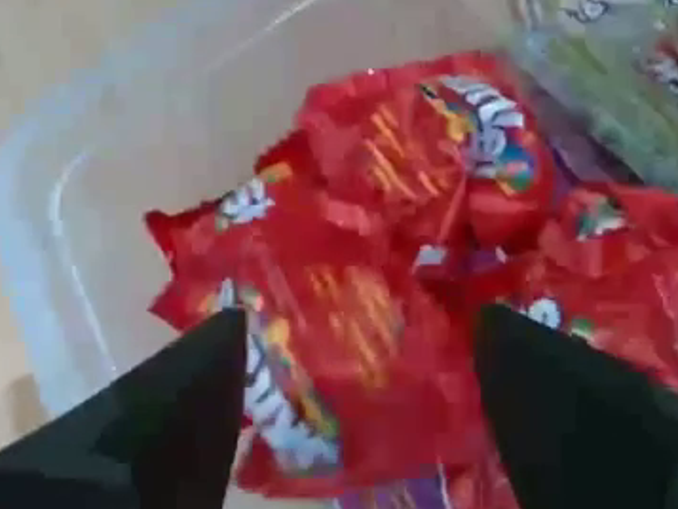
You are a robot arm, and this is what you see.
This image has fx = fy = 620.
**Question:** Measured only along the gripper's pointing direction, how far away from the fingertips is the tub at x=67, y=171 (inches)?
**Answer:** Around 4.9 in

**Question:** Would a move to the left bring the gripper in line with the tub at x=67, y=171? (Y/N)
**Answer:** Y

